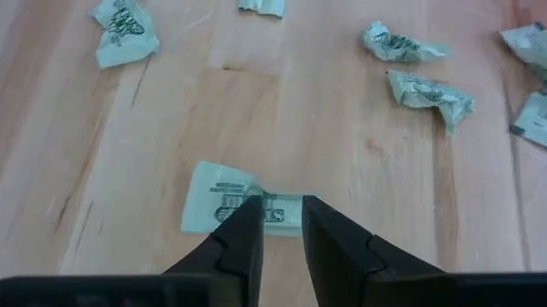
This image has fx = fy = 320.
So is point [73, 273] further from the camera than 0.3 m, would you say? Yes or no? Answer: No.
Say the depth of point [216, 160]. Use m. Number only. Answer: 0.164
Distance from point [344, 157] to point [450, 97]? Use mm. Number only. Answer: 63
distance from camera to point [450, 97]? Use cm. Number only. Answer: 16.9
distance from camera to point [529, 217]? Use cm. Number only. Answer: 16.5
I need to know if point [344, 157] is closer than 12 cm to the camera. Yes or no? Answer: No.
